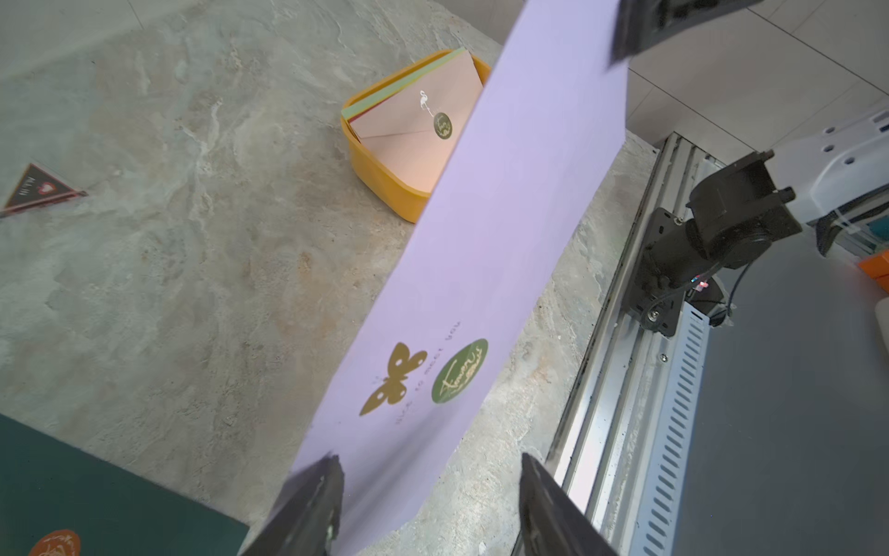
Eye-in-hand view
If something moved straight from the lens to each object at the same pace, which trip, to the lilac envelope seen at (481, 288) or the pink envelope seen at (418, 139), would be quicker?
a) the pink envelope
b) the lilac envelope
b)
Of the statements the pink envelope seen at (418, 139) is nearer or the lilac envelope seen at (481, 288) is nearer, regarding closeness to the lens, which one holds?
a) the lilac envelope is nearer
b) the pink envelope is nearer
a)
